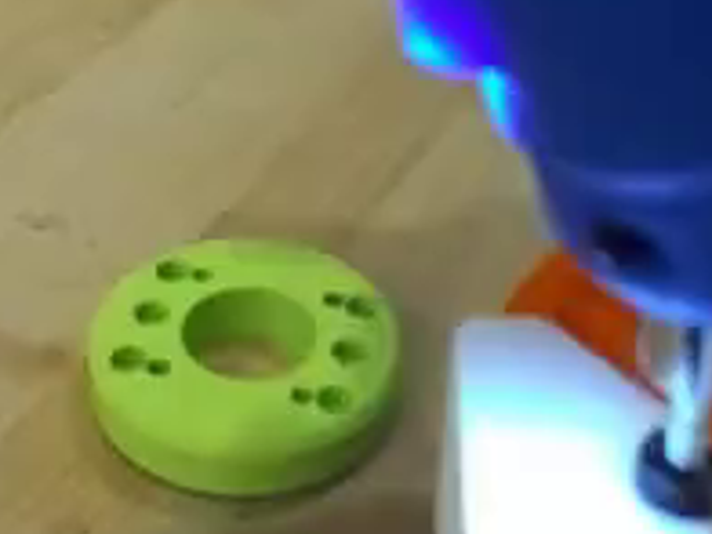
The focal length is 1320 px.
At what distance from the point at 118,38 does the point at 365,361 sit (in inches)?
8.67

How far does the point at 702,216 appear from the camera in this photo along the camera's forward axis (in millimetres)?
122

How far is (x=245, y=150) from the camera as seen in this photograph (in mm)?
474

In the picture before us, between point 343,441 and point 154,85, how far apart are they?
20.2 centimetres

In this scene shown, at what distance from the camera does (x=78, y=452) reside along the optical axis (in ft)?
1.193

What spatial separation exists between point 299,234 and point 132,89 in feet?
0.339

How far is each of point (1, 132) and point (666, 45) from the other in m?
0.392

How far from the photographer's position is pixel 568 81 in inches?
4.69

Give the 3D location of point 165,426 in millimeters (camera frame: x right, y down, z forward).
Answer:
(-49, 41, 347)

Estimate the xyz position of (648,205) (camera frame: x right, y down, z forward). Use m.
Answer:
(0.028, -0.006, 0.124)

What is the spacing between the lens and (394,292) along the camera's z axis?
42.1 centimetres

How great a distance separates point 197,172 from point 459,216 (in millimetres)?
92

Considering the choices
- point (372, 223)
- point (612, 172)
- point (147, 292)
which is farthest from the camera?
point (372, 223)

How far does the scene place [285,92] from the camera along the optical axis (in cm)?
50.5

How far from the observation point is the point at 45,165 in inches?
18.04

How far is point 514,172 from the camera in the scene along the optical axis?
474 millimetres

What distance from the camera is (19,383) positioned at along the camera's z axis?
0.381 meters

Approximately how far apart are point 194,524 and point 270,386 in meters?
0.040

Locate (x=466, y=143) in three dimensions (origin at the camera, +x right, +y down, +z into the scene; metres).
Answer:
(0.041, -0.046, 0.486)

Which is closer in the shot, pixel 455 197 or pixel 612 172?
pixel 612 172

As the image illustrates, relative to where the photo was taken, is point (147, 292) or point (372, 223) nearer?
point (147, 292)

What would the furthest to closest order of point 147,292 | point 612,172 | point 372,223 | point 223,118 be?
point 223,118, point 372,223, point 147,292, point 612,172
